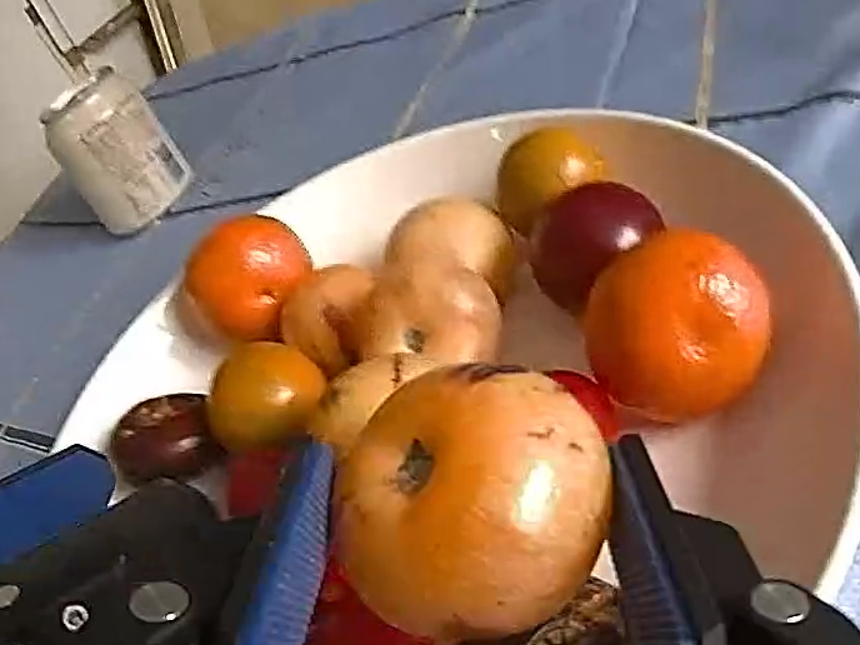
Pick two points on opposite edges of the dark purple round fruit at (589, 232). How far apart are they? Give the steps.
True span: about 3.8 cm
Opposite edges: (538, 284), (633, 189)
Span in pixels = sqrt((633 - 538)^2 + (284 - 189)^2) = 134 px
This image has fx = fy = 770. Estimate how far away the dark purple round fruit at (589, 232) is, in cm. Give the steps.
Distance = focal length * true span / span in pixels = 770 * 3.8 / 134 = 21.8 cm
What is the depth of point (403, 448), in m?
0.111
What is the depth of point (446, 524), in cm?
10.1
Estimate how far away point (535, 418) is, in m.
0.107
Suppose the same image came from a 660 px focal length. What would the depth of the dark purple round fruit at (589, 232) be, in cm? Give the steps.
Distance = focal length * true span / span in pixels = 660 * 3.8 / 134 = 18.7 cm
